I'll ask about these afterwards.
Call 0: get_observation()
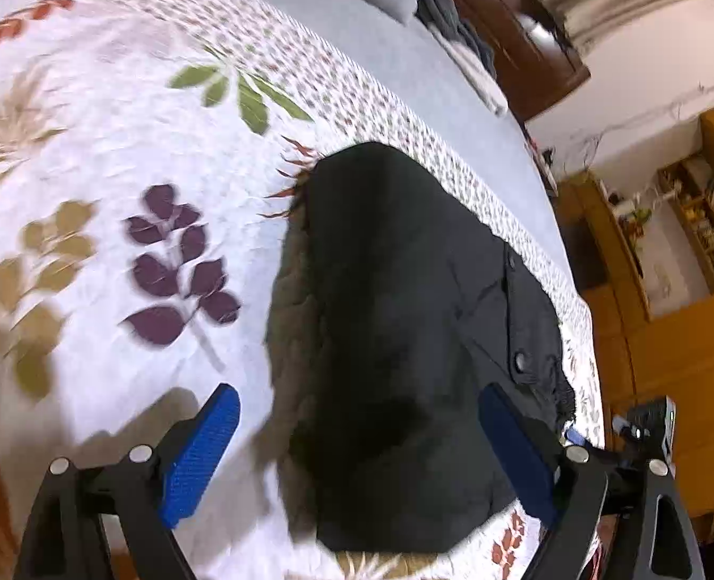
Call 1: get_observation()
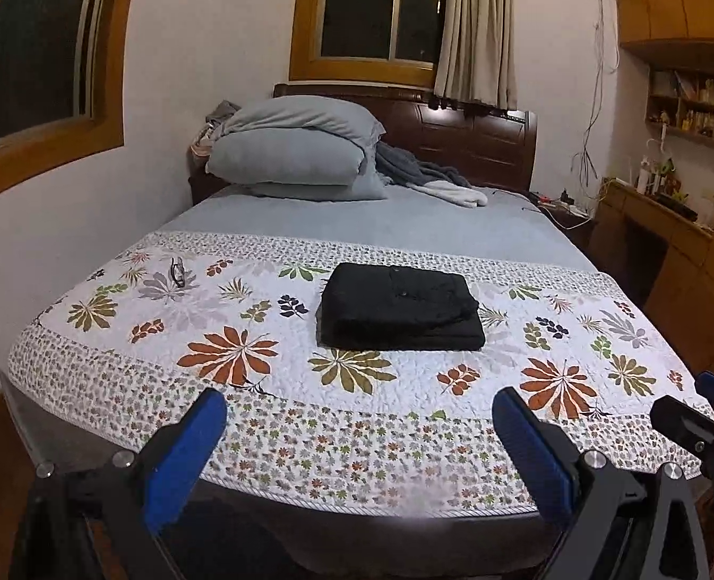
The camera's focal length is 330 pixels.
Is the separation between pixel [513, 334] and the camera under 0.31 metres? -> no
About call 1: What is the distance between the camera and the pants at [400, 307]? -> around 0.620 metres
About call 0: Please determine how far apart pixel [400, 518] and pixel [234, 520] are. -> around 0.075 metres
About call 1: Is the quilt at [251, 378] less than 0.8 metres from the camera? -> yes
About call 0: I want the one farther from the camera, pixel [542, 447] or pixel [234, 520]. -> pixel [234, 520]
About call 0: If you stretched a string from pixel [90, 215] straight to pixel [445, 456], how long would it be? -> around 0.196 metres
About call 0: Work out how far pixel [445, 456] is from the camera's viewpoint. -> around 0.121 metres
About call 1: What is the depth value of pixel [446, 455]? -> around 0.403 metres
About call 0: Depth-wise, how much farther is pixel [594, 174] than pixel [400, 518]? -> around 1.722 metres
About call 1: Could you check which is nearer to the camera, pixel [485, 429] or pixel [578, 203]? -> pixel [485, 429]
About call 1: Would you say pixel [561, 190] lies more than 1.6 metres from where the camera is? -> yes
